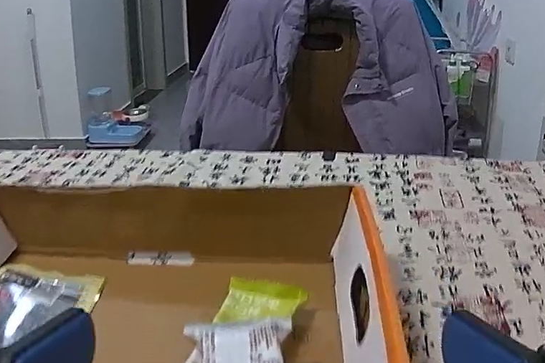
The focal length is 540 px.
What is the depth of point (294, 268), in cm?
43.1
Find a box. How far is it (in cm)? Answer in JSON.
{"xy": [166, 251], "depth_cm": 44.5}
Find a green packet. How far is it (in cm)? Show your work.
Position in the image: (254, 299)
Edges: (224, 300), (306, 300)
Size in the image = 306 − 224 = 82 px
Physical size ≈ 5.6 cm
Distance = focal length × physical size / size in the image = 540 × 5.6 / 82 = 36.9 cm
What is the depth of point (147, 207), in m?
0.428
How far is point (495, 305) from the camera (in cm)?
37.4
